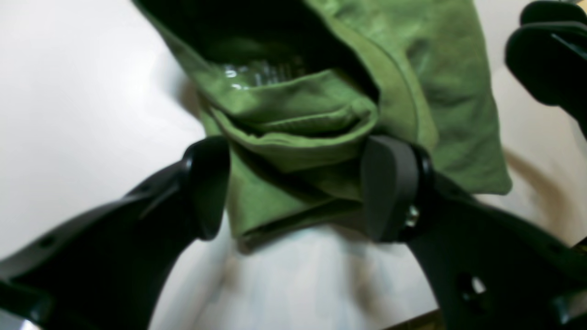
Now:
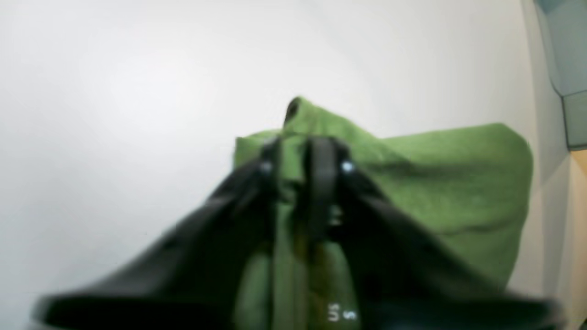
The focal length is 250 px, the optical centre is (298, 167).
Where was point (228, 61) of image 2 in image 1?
out of view
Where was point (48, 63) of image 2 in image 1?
out of view
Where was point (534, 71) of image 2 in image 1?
out of view
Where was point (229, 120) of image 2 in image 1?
out of view
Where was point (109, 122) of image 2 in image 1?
out of view
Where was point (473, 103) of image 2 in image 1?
out of view
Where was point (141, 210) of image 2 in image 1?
[141, 31]
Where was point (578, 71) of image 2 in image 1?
out of view
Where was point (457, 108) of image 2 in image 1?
out of view
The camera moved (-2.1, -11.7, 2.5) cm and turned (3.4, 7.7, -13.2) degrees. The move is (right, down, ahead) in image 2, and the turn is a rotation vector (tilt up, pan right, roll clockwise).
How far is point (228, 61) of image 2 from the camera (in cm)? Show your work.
Same point in image 1: out of view, so can't triangulate
Depth by eye ≈ 14.7 cm
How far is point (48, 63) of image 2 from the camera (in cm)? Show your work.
Same point in image 1: out of view, so can't triangulate
Depth by eye ≈ 10.8 cm
